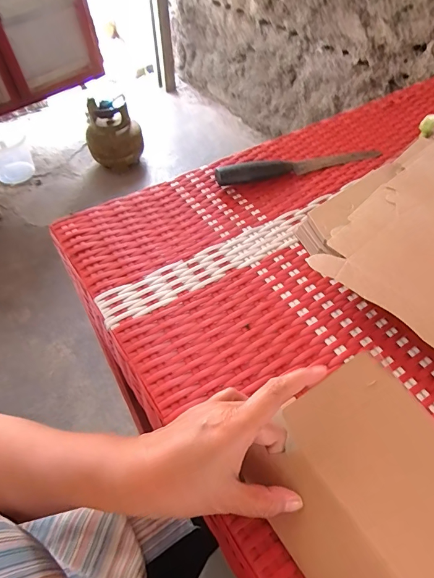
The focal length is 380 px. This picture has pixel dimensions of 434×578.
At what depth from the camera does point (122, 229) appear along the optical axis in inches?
18.16

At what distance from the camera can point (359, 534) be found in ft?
0.817

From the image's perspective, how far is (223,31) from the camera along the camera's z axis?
199.9cm

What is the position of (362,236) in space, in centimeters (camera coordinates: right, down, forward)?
(15.5, -5.6, 40.6)

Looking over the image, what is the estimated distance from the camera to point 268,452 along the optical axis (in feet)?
0.912

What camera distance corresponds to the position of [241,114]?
82.71 inches

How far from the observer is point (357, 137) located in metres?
0.599

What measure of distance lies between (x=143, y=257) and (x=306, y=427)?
251mm

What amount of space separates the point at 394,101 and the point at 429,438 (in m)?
0.600

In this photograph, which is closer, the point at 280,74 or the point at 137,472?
the point at 137,472

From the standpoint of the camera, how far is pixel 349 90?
148.6 cm

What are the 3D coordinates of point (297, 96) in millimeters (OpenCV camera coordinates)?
(365, -881, 1739)

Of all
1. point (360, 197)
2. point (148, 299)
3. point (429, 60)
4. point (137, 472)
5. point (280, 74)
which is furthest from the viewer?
point (280, 74)

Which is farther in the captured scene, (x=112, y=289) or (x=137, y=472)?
(x=112, y=289)

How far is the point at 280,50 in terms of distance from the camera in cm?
165.3

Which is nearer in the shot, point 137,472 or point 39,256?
point 137,472

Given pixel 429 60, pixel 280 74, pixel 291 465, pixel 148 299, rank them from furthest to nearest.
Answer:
pixel 280 74
pixel 429 60
pixel 148 299
pixel 291 465

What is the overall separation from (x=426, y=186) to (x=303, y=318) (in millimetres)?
235

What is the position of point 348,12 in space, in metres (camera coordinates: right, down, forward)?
(0.475, -1.003, 1.379)

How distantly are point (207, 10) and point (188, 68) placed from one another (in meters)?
0.308

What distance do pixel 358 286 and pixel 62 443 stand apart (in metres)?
0.288

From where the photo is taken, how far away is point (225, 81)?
2.039 m

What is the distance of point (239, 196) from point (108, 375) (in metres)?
0.832
